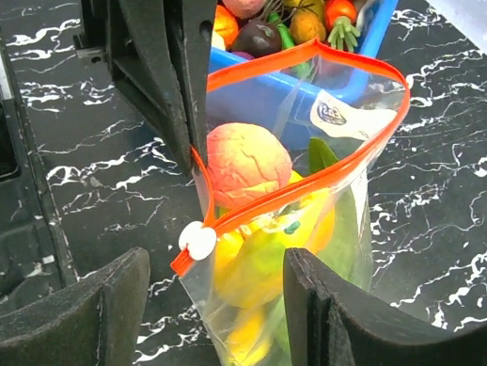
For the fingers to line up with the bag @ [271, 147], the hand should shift thirty-four millimetres to the right.
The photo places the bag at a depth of two hundred eighty-three millimetres.
